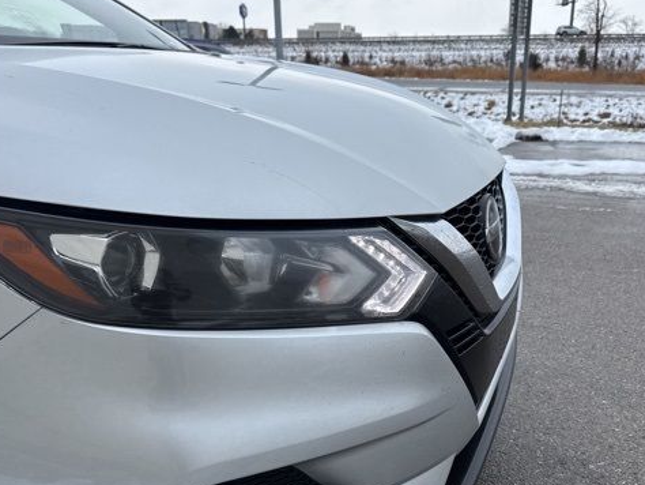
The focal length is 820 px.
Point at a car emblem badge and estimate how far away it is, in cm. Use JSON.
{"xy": [493, 226], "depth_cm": 142.5}
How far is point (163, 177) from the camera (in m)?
1.31
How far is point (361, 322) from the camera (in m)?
1.32
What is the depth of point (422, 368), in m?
1.33
